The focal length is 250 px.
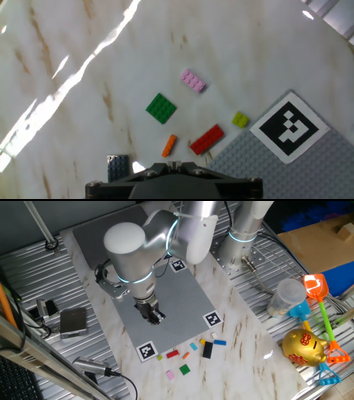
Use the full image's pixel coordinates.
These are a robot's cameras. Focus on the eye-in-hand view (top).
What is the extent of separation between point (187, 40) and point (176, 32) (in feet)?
0.06

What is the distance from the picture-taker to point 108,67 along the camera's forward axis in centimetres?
35.8

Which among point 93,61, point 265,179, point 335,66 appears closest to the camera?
point 335,66

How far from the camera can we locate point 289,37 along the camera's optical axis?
1.007 feet

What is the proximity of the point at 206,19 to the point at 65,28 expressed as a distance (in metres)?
0.20

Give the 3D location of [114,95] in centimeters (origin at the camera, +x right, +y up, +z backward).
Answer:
(-9.2, 0.3, -36.0)

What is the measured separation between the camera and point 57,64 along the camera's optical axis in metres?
0.37

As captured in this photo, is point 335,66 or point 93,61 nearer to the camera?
point 335,66

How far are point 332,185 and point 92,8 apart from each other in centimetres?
39.4

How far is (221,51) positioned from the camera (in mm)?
324

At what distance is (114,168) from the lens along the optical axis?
363 mm

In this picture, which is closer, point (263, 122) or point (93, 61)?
point (263, 122)

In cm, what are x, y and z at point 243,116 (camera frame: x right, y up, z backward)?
(8.3, -2.5, -31.9)

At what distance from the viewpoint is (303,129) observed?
31.2 cm

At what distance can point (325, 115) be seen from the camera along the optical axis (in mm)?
308

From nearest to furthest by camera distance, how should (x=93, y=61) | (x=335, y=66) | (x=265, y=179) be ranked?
(x=335, y=66)
(x=265, y=179)
(x=93, y=61)

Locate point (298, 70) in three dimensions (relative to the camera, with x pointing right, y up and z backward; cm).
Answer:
(14.6, 3.3, -30.9)

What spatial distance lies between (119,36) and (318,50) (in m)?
0.26

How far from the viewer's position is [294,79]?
1.019 ft

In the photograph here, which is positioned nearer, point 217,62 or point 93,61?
point 217,62

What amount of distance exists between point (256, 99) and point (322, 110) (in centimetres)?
7.8

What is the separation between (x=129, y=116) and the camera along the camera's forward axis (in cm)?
35.9

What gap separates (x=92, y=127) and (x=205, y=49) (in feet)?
0.66
